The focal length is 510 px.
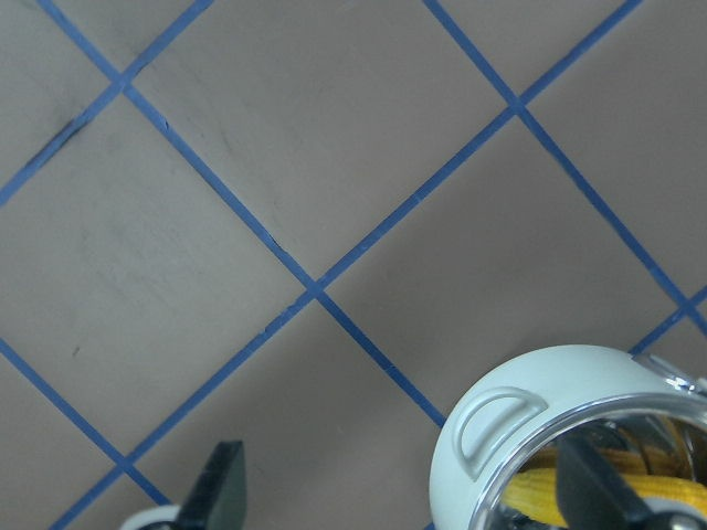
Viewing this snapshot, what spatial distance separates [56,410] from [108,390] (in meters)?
0.051

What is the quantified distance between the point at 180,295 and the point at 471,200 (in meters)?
0.270

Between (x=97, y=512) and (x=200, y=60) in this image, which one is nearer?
(x=200, y=60)

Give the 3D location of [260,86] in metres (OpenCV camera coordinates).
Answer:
(-0.084, -0.151, 0.435)

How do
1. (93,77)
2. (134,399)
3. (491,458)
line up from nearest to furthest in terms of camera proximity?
(491,458) < (93,77) < (134,399)

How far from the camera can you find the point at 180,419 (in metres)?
0.463

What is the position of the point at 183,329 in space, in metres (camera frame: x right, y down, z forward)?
(-0.155, 0.058, 0.455)

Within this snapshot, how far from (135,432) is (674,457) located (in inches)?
18.53

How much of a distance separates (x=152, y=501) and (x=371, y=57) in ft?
1.459

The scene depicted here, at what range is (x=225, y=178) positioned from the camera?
1.451ft

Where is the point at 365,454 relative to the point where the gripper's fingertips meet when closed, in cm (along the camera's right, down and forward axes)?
(-0.6, 11.7, 31.1)

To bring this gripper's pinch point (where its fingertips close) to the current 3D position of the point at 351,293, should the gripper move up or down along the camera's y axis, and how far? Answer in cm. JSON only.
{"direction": "up", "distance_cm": 3.2}

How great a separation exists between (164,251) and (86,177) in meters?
0.090

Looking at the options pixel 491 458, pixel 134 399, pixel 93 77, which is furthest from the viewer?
pixel 134 399

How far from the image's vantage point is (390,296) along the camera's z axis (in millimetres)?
457

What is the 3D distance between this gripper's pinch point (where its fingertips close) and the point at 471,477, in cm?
21.9

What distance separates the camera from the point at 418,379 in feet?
1.527

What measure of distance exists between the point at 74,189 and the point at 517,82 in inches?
15.48

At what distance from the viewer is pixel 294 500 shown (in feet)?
1.553

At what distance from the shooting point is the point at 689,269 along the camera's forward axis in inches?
18.25

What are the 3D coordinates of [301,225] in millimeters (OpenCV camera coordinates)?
(-50, -34, 449)

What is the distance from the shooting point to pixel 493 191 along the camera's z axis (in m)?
0.451

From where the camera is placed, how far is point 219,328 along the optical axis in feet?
1.494

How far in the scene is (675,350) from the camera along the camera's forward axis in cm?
47.1

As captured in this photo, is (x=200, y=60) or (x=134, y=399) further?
(x=134, y=399)

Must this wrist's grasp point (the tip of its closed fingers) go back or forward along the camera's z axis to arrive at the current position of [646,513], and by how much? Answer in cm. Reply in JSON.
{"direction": "back", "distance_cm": 5.1}

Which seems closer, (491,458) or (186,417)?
(491,458)
